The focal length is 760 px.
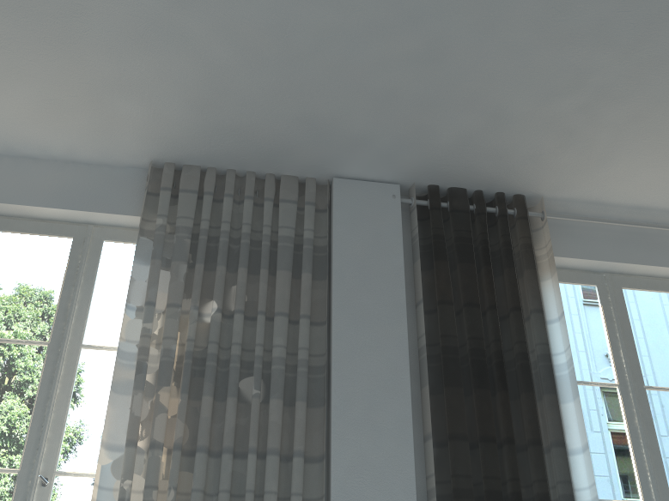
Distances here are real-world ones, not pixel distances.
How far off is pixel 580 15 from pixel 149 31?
73.4 inches

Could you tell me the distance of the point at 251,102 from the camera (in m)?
3.70

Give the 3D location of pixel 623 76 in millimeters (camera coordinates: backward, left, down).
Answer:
(-3540, -1352, -812)

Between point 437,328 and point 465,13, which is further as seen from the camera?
point 437,328

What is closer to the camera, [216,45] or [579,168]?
[216,45]

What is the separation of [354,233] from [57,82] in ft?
5.37

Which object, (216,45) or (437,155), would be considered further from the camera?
(437,155)

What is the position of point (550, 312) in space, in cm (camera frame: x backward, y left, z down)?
(-406, -114, 33)

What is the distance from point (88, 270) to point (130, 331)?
495 mm

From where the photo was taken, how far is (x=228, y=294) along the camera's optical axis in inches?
149

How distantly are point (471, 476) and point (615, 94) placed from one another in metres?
1.92

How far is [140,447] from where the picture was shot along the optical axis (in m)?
3.32

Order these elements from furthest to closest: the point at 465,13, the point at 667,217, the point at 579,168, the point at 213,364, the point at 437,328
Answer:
the point at 667,217, the point at 579,168, the point at 437,328, the point at 213,364, the point at 465,13

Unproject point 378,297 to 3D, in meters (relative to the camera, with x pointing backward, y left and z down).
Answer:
(-3.82, -0.22, 0.23)

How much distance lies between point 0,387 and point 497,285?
2.52m

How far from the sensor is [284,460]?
3.39 meters

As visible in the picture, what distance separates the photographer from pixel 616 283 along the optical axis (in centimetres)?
439

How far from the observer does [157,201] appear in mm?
4021

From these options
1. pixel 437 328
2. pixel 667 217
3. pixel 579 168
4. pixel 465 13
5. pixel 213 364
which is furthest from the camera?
pixel 667 217

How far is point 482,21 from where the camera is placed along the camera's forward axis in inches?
129

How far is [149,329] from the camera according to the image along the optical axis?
3.54m

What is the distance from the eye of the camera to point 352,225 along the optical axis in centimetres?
403

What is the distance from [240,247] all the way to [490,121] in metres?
1.42
